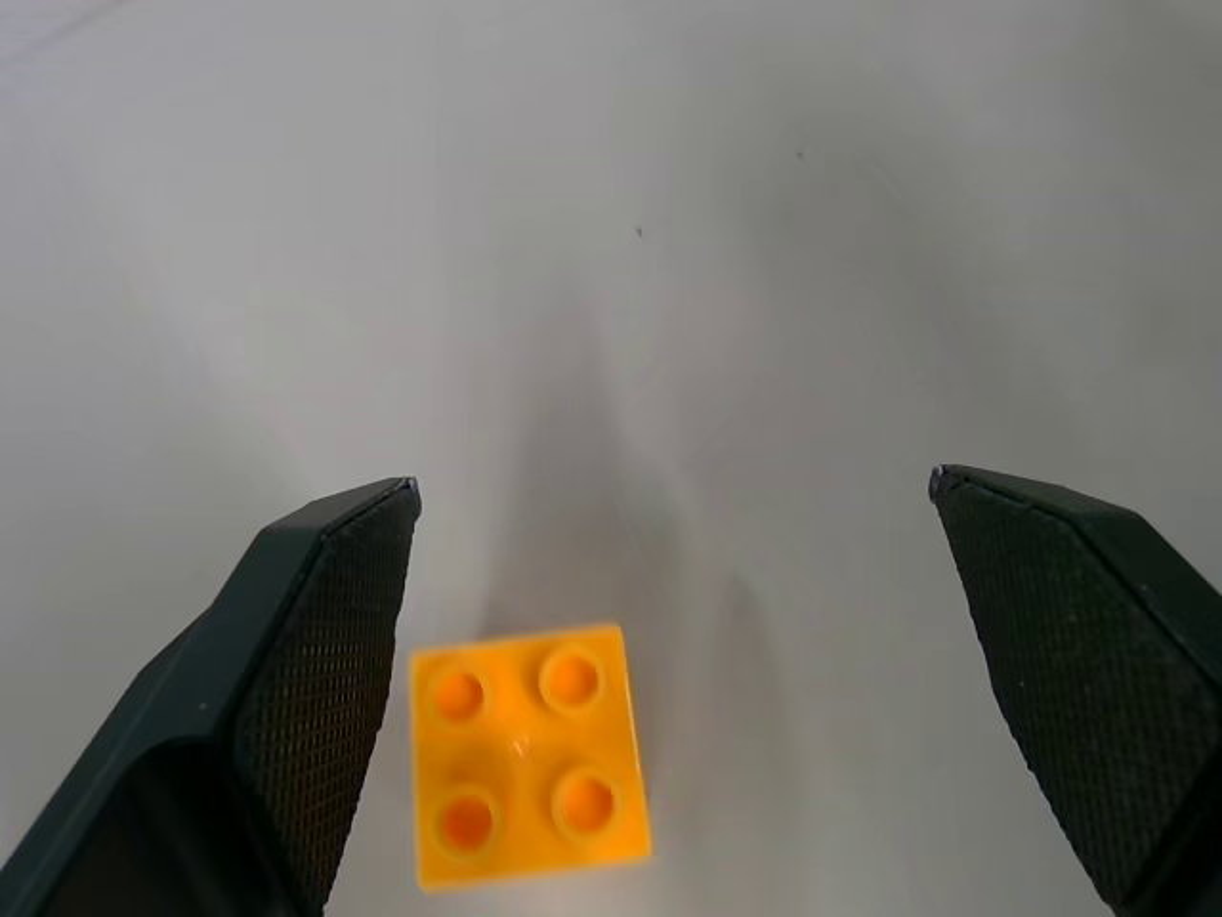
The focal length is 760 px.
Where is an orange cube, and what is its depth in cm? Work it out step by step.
Location: (524, 736)
Edge pixels: (504, 641), (536, 869)
Size in the image = sqrt((536 - 504)**2 + (869 - 641)**2) = 230 px
Actual size ~ 3.1 cm
Depth = focal length * actual size / size in the image = 760 * 3.1 / 230 = 10.2 cm
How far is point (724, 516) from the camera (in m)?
0.150
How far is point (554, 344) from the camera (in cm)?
16.6
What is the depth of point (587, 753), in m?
0.107
